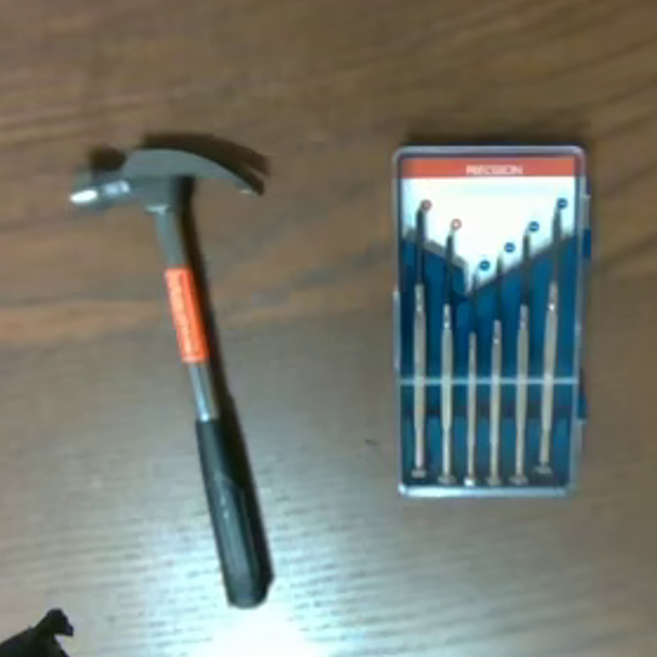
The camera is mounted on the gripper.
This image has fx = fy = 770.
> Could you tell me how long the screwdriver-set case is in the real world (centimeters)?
13.2
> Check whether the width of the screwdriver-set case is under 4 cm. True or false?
False
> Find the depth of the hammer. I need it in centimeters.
27.4
